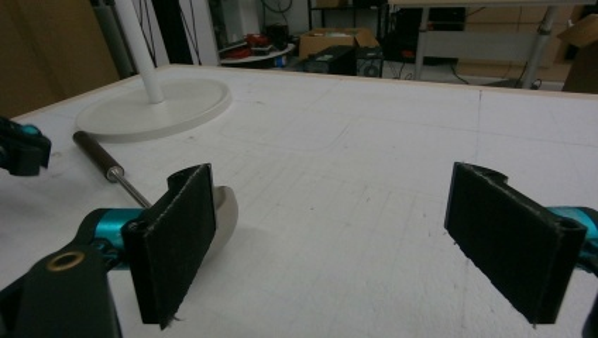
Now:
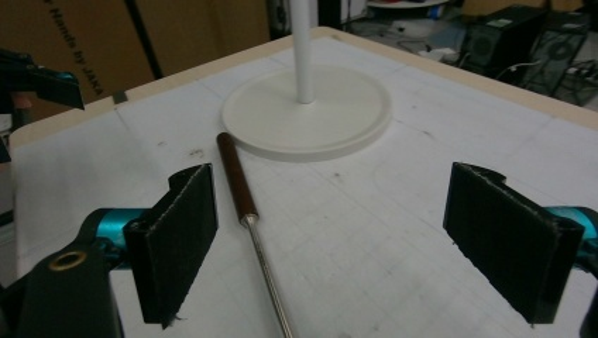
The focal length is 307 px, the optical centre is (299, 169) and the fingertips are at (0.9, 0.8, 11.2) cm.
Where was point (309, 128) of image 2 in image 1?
[162, 116]
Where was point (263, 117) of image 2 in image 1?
[118, 118]
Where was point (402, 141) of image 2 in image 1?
[241, 110]
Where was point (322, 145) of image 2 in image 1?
[174, 122]
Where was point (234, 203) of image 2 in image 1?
[98, 168]
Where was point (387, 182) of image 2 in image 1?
[231, 132]
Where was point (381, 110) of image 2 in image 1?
[222, 95]
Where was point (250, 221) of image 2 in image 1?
[115, 172]
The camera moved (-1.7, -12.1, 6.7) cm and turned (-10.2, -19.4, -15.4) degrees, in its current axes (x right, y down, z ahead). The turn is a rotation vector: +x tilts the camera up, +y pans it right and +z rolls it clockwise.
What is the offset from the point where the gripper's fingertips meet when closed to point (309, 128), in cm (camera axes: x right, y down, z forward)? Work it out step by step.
In image 1: (162, 116)
Lens distortion: small
With the camera's turn undone = (162, 116) rotated by (10.2, 19.4, 15.4) degrees = (294, 43)
Disparity in y = 43 - 128 = -85 px
Pixels from centre = 43 - 169 = -126 px
Depth = (focal length * move down - pixels from centre * move ahead) / disparity = (307 * (-12.1) - (-126) * 6.7) / (-85) = (-3714.7 - (-844.2)) / (-85) = -2870.5 / (-85) = 33.8 cm
Right of the camera: about 1.2 cm
Down from the camera: about -4.4 cm
From the fingertips = (right, down, depth) - fingertips = (1.2, -4.4, 33.8) - (0.9, 0.8, 11.2) = (0.3, -5.2, 22.6) cm
Between the fingers? no
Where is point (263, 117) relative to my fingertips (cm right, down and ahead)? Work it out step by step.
In image 1: (118, 118)
Lens distortion: small
With the camera's turn undone = (118, 118) rotated by (10.2, 19.4, 15.4) degrees = (257, 39)
Disparity in y = 39 - 117 = -78 px
Pixels from centre = 39 - 169 = -130 px
Depth = (focal length * move down - pixels from centre * move ahead) / disparity = (307 * (-12.1) - (-130) * 6.7) / (-78) = (-3714.7 - (-871)) / (-78) = -2843.7 / (-78) = 36.5 cm
Right of the camera = (x - centre x) * depth / focal length = (263 - 299) * 36.5 / 307 = -4.3 cm
Down from the camera = (y - centre y) * depth / focal length = (117 - 169) * 36.5 / 307 = -6.2 cm
From the fingertips = (right, down, depth) - fingertips = (-4.3, -6.2, 36.5) - (0.9, 0.8, 11.2) = (-5.2, -7.0, 25.3) cm
Between the fingers? no
